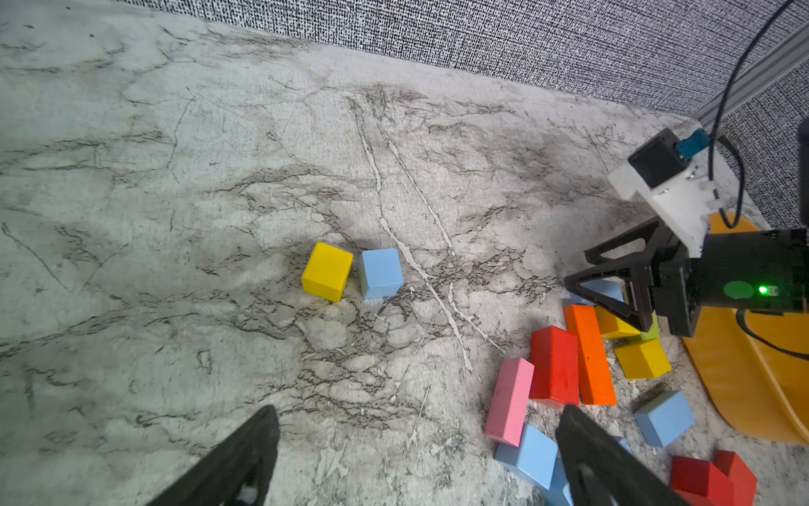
Splitting the image with a vertical line between the yellow cube located at (327, 271) and the red block located at (554, 345), is the red block located at (554, 345) in the left or right part? Answer: right
Using only one horizontal arrow key, which one, right or left, walks a crosshair from the red block located at (554, 345) onto the yellow cube located at (327, 271)? Answer: left
